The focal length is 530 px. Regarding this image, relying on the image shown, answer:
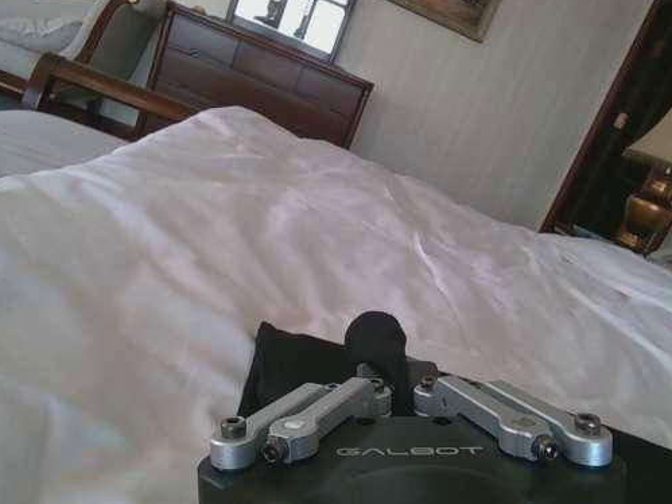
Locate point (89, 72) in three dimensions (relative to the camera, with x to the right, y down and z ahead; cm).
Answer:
(-68.2, -49.9, 150.2)

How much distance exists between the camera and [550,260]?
1252mm

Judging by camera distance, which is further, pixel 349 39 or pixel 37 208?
pixel 349 39

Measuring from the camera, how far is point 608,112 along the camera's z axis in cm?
336.5

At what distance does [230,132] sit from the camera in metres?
1.081

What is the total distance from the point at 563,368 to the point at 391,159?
3067mm

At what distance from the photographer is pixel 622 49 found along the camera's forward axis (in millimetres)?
3368

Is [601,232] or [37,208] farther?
[601,232]

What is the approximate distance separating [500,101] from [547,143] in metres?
0.447

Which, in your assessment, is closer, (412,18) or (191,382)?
(191,382)

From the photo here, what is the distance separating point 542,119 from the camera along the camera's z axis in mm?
3493

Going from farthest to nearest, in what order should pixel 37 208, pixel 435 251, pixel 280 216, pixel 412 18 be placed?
pixel 412 18 → pixel 435 251 → pixel 280 216 → pixel 37 208

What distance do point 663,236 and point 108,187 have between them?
2720 mm

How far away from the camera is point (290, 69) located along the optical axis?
2.867 m

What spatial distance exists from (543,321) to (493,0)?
3139 millimetres

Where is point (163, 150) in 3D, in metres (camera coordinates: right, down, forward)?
(-0.237, -0.141, 0.746)

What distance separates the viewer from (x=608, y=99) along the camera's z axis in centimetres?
338.6

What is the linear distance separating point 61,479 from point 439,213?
1.060 m

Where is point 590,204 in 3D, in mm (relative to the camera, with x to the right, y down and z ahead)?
(1723, -324, 3498)

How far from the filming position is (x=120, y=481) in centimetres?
22.3

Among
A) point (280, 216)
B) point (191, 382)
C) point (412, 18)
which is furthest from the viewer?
point (412, 18)

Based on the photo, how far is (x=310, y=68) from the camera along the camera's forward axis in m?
2.870

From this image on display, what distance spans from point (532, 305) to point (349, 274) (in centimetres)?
29.4
